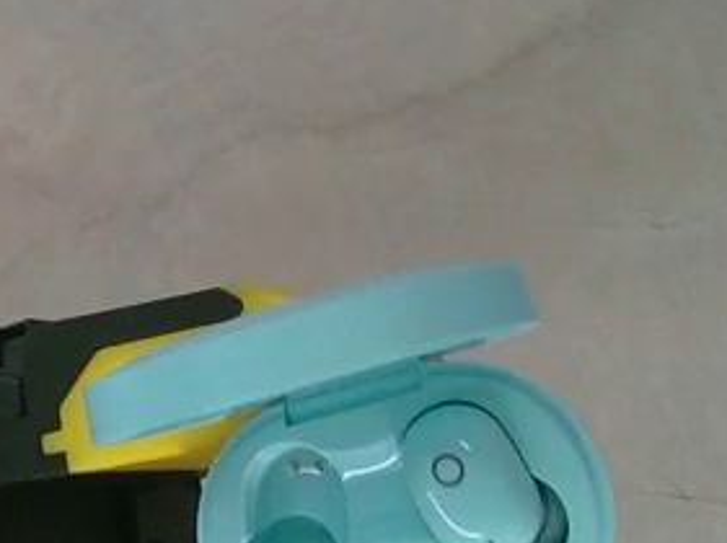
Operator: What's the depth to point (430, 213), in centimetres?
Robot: 37.4
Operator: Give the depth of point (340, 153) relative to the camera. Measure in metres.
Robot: 0.401
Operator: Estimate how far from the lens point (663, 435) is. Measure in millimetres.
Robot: 317
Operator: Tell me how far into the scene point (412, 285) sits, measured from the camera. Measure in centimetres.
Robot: 11.2
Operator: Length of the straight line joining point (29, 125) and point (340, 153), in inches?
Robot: 8.5
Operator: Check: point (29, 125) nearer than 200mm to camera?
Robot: no
